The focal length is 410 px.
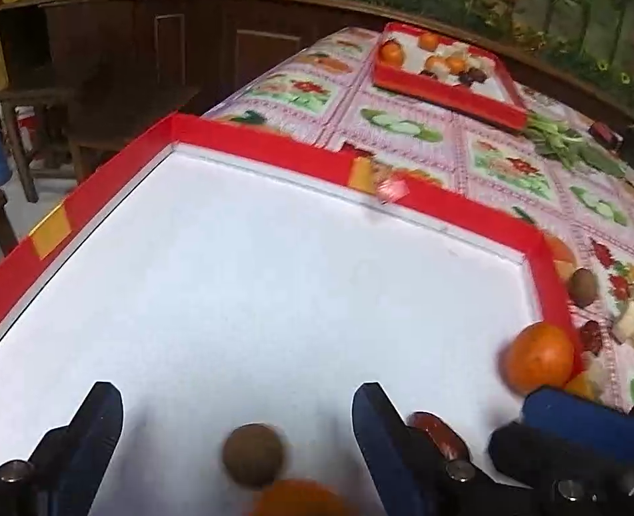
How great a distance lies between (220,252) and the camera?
20.4cm

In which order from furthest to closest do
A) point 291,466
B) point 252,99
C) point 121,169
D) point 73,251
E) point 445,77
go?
point 445,77, point 252,99, point 121,169, point 73,251, point 291,466

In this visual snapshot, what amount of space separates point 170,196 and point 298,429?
154 millimetres

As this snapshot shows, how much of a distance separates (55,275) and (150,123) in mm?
894

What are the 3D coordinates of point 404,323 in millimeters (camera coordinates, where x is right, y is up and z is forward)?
(43, -31, 196)

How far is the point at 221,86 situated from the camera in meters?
1.424

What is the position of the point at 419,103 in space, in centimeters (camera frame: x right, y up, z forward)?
(12.7, 18.2, 45.6)

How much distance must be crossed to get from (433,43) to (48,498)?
751 mm

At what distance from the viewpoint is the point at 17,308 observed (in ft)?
0.479

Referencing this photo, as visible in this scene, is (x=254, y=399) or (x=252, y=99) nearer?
(x=254, y=399)

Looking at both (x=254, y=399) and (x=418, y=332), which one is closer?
(x=254, y=399)

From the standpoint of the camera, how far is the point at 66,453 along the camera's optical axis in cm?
7.0

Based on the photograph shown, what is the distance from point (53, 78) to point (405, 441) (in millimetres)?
1529

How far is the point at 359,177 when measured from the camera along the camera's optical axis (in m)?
0.255

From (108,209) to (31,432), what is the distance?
132mm

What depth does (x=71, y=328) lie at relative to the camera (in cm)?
15.2

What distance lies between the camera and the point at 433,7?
117.7 cm

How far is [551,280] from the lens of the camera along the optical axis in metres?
0.219

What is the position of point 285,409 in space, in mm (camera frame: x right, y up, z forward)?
(-11, -57, 149)

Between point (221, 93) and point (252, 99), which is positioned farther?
point (221, 93)

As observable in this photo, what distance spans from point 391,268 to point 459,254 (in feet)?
0.177

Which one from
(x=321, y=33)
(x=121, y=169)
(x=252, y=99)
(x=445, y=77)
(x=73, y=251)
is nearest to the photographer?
(x=73, y=251)

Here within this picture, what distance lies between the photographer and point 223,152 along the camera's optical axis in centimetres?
26.5
